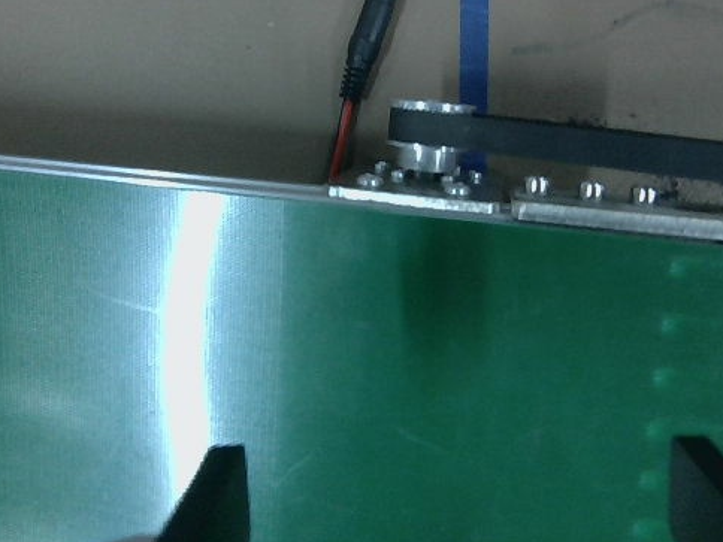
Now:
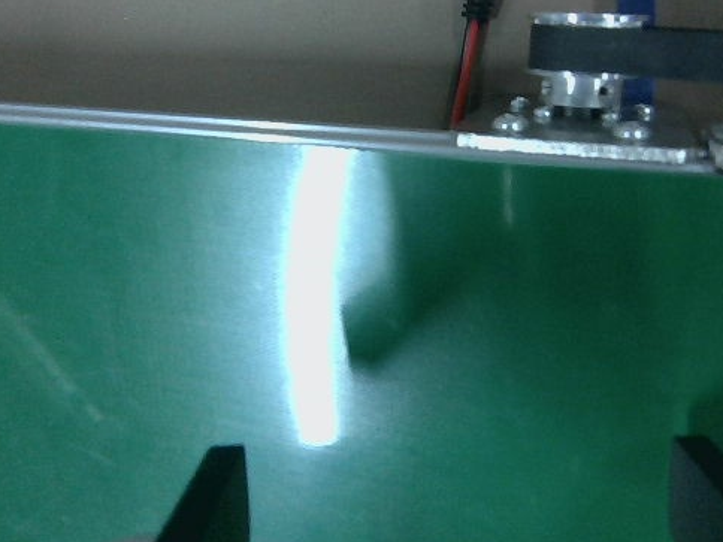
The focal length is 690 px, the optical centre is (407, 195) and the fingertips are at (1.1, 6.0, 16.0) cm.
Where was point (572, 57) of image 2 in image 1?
[420, 133]
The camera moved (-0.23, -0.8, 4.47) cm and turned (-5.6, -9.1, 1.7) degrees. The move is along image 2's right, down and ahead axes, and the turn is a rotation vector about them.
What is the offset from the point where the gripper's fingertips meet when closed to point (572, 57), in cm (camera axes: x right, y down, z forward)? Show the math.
In image 1: (420, 133)
Lens distortion: small
Without the rotation = (420, 133) rotated by (5.6, 9.1, -1.7) degrees = (529, 60)
Parallax in x = 529 - 572 = -43 px
Pixels from centre = 529 - 407 = 122 px
Depth = (focal length * move right - pixels from centre * move ahead) / parallax = (690 * (-0.23) - 122 * 4.47) / (-43) = (-158.7 - 545.34) / (-43) = -704.04 / (-43) = 16.4 cm
Right of the camera = (x - centre x) * depth / focal length = (572 - 407) * 16.4 / 690 = 3.9 cm
Down from the camera = (y - centre y) * depth / focal length = (57 - 195) * 16.4 / 690 = -3.3 cm
From the fingertips = (right, down, depth) - fingertips = (3.9, -3.3, 16.4) - (1.1, 6.0, 16.0) = (2.8, -9.3, 0.4) cm
Between the fingers? no
